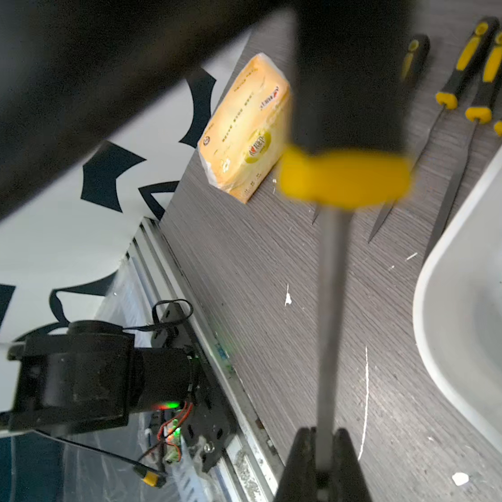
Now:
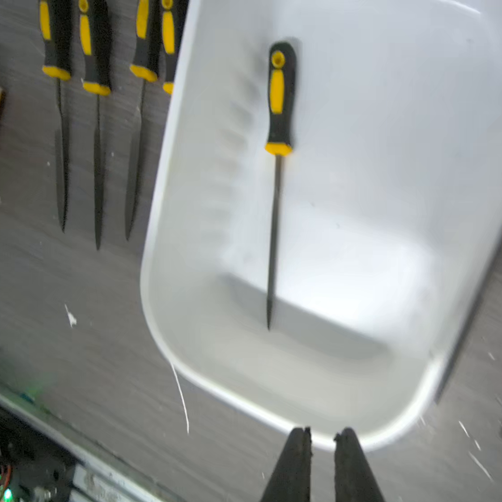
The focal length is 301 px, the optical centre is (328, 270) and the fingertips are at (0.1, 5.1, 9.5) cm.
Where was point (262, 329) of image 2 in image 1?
out of view
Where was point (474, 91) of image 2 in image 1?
out of view
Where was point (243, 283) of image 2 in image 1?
[495, 313]
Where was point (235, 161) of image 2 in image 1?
out of view
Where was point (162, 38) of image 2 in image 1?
[483, 69]
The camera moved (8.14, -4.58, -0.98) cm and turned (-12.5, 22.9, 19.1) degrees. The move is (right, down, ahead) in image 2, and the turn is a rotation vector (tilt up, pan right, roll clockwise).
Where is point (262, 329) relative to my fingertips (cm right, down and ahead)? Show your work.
Match in image 1: out of view, so can't triangulate
Depth by eye ≈ 21.8 cm
Right of the camera ≈ -4.7 cm
Down from the camera ≈ 3.9 cm
From the fingertips = (right, down, depth) - fingertips = (-4.7, 3.9, 21.8) - (0.1, 5.1, 9.5) = (-4.8, -1.2, 12.3) cm
If I closed now, would that point be between the fingertips? no
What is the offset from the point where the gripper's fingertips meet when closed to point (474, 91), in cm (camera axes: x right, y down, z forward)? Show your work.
Match in image 1: out of view, so can't triangulate
Depth by eye ≈ 16.6 cm
Right of the camera ≈ 8.1 cm
Down from the camera ≈ -9.3 cm
From the fingertips = (right, down, depth) - fingertips = (8.1, -9.3, 16.6) - (0.1, 5.1, 9.5) = (8.0, -14.4, 7.1) cm
If I closed now, would that point be between the fingertips? no
